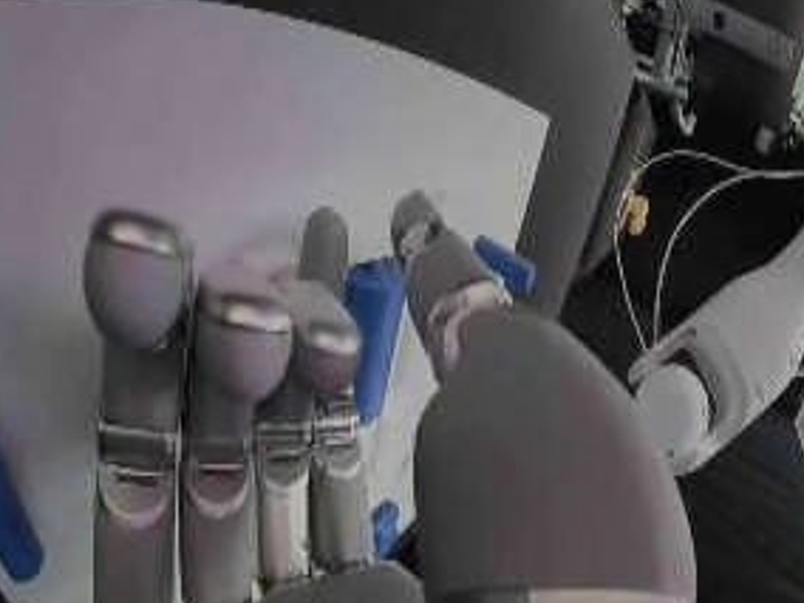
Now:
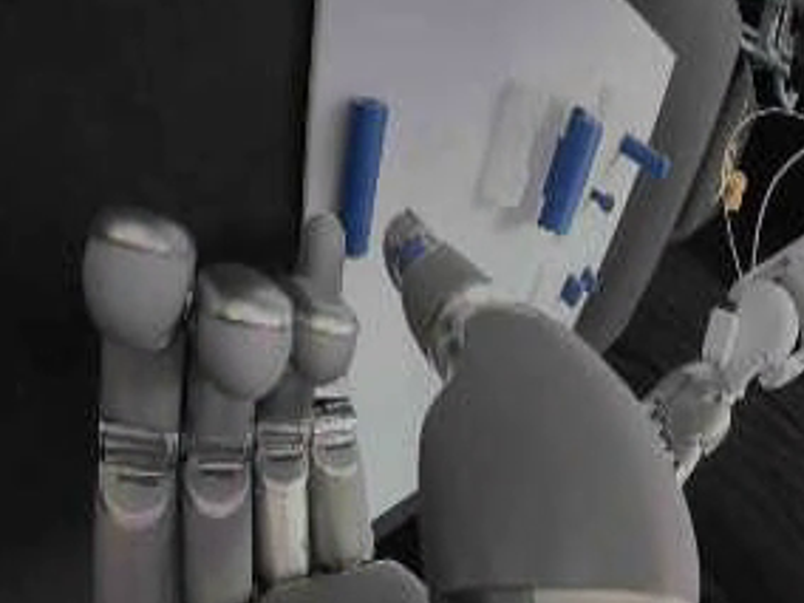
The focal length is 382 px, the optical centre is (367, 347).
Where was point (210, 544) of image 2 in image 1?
moved
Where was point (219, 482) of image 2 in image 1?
moved
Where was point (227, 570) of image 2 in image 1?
moved
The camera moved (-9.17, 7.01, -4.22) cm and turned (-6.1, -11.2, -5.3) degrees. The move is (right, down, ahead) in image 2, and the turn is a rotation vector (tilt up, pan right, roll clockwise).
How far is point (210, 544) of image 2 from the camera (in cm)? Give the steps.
Match in image 1: it moved, so can't triangulate
Depth: about 8.4 cm
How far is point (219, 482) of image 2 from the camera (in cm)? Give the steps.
Match in image 1: it moved, so can't triangulate
Depth: about 8.6 cm
